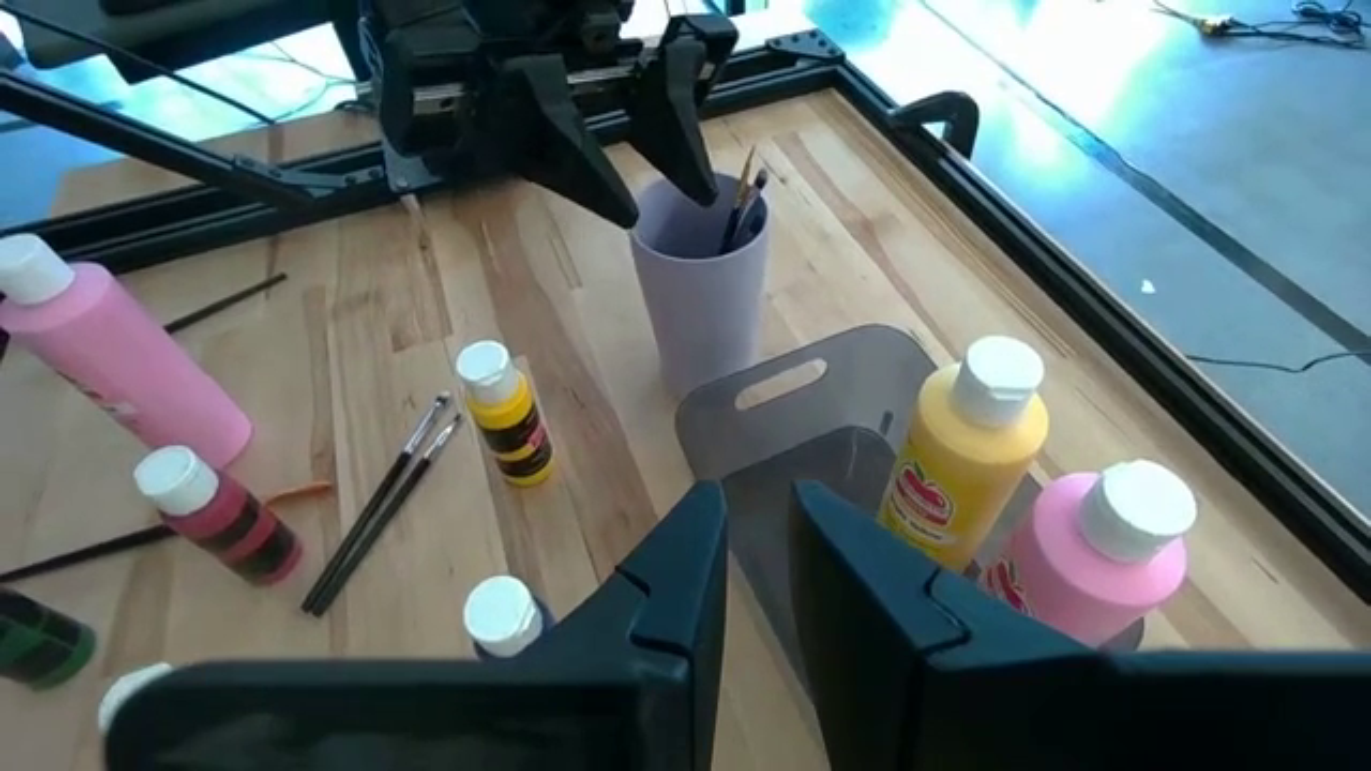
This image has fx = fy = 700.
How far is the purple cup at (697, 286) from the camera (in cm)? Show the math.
Actual size ≈ 6.6 cm
Endpoints: (643, 292), (764, 279)
Size in pixels = √((764 − 643)² + (292 − 279)²) = 122 px
Distance = focal length × actual size / size in pixels = 700 × 6.6 / 122 = 37.9 cm
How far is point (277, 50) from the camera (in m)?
0.782
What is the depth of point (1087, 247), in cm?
177.0
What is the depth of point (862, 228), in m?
0.546
